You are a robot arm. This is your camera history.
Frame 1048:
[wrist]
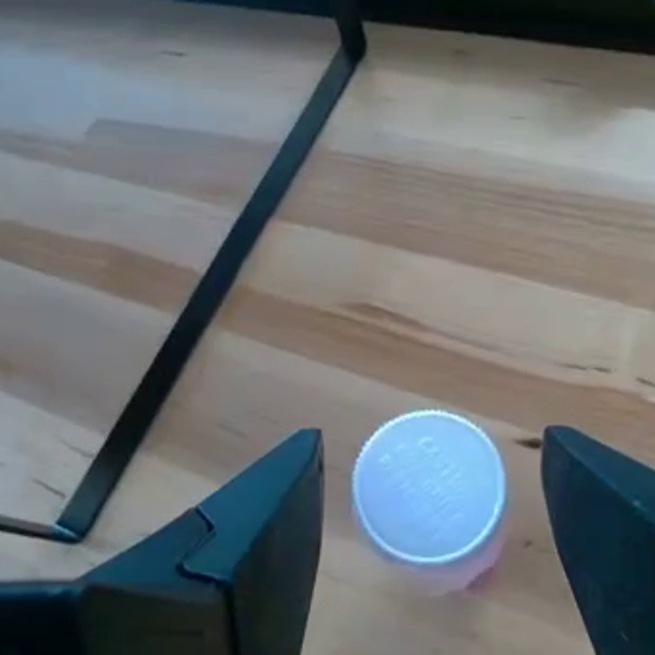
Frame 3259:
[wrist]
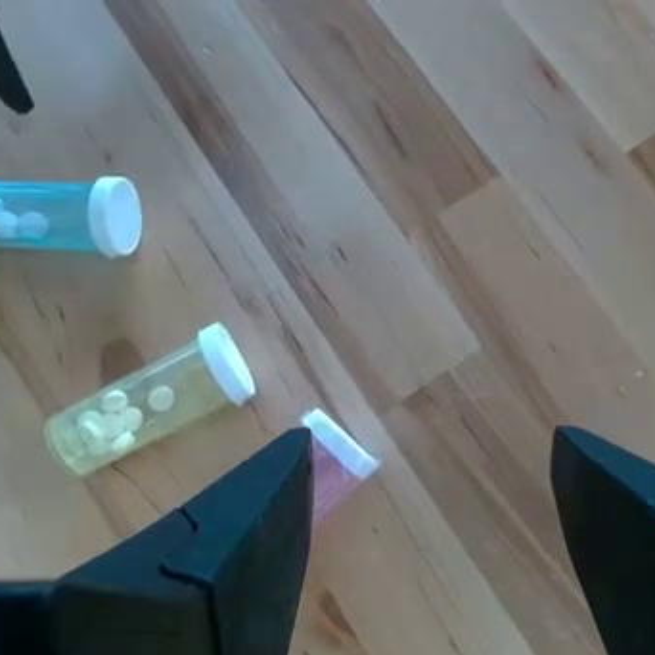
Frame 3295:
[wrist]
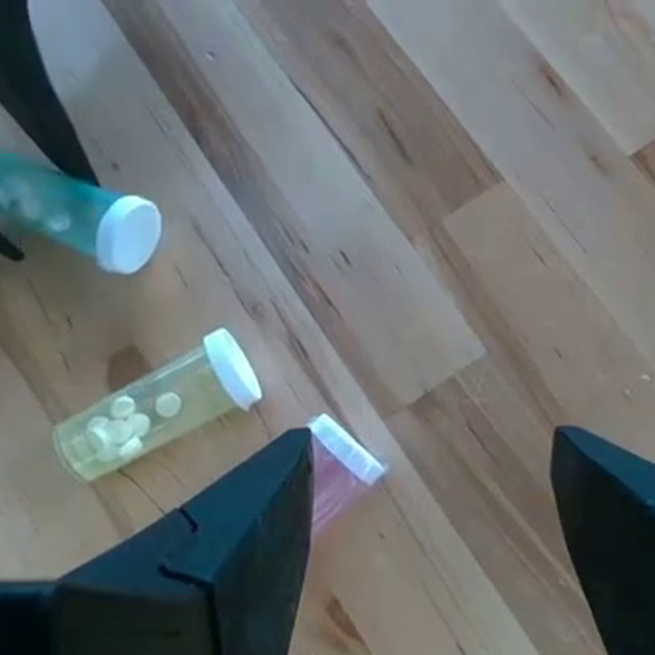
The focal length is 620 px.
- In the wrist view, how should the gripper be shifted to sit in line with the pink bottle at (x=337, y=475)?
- 26 millimetres left / 58 millimetres down
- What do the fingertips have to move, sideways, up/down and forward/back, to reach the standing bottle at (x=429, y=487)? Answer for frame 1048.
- 3 millimetres left / 5 millimetres down / 5 millimetres back
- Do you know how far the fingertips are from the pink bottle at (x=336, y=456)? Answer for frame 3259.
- 97 millimetres
